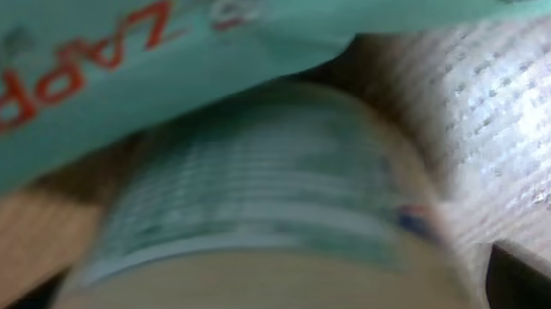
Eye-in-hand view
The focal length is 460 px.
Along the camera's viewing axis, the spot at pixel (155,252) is 6.3 cm out.
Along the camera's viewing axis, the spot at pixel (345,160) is 7.7 cm out.
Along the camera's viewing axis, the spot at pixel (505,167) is 10.4 cm out.
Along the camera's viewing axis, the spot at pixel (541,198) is 10.8 cm out.
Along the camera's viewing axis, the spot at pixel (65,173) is 10.9 cm out.
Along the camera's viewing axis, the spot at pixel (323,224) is 6.5 cm out.
